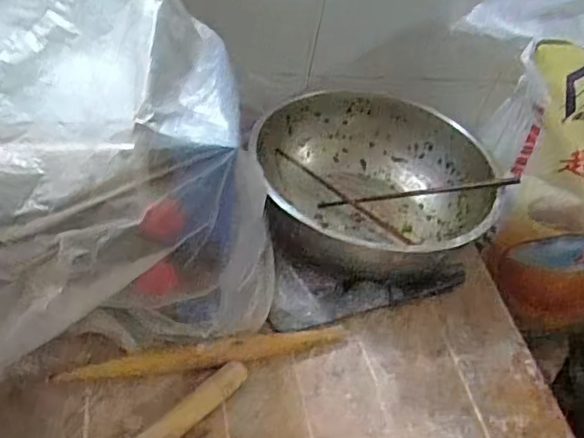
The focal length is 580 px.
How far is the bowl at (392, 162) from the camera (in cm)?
74.0
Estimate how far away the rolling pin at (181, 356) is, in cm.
59.1
